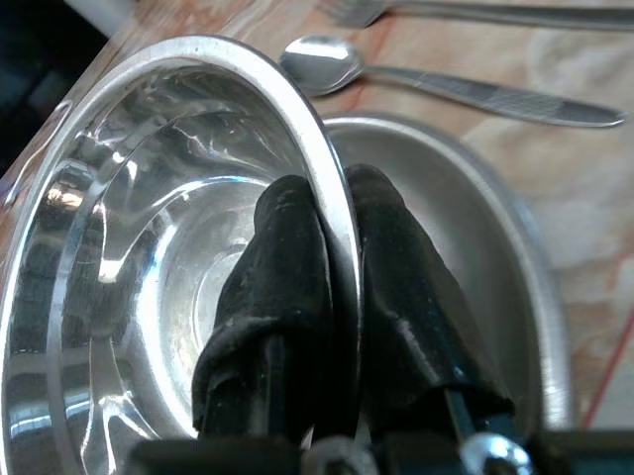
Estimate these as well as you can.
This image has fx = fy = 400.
Q1. What distance is there between the spot at (419, 128) and the bowl @ (149, 227)?
A1. 10.7cm

Q2. For the log: distance between the spot at (105, 178) and the spot at (592, 19)?
A2. 18.4cm

Q3. Is the bowl @ (149, 227) less than 6.3cm out from the lens? (yes/no)
A3. no

Q4. Quick check: how far is the spot at (293, 25) from the spot at (145, 37)?
A4. 38.8cm

Q5. The spot at (419, 128) and the spot at (601, 378): which of them is farther from the lens?
A5. the spot at (419, 128)

Q6. Measure how far the spot at (601, 378) and the spot at (104, 268) are from each other.
A6. 16.3cm

